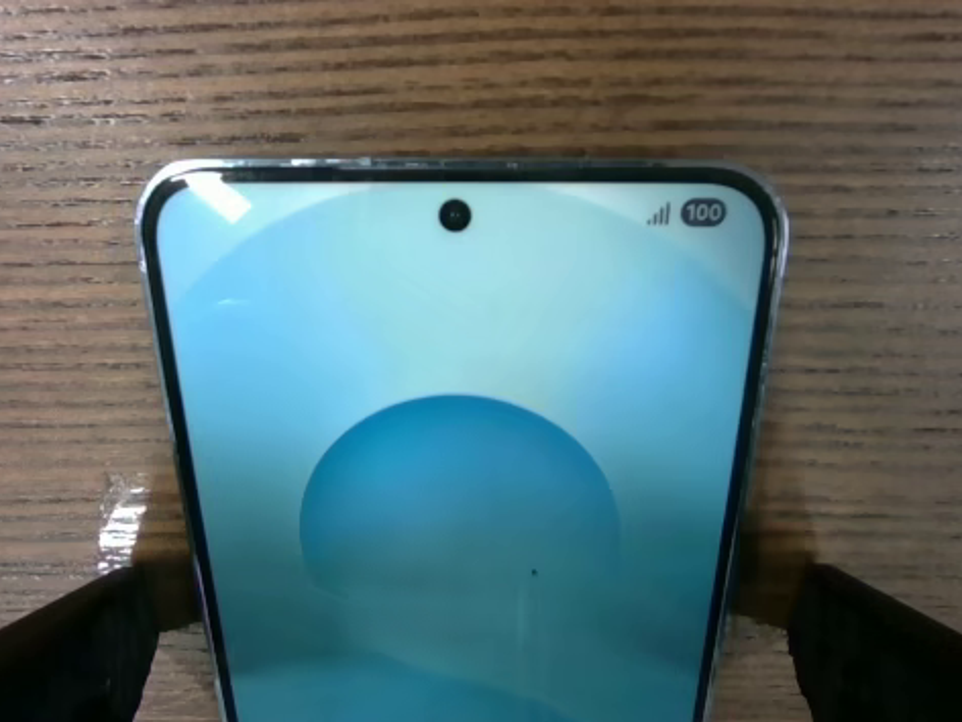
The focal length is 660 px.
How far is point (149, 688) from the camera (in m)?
0.103
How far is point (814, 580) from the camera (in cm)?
9.1
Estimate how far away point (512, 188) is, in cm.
7.3
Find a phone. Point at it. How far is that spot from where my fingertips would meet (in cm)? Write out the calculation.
Where the fingertips would meet: at (473, 603), depth ~ 9.5 cm
Phone: at (463, 333), depth ~ 7.8 cm
Forward = object depth - fingertip depth = 7.8 - 9.5 = -1.7 cm
Right of the fingertips ~ -0.1 cm
Down from the fingertips ~ -3.8 cm
Total distance = sqrt(forward**2 + right**2 + down**2) = sqrt((-1.7)**2 + (-0.1)**2 + (-3.8)**2) = 4.2 cm
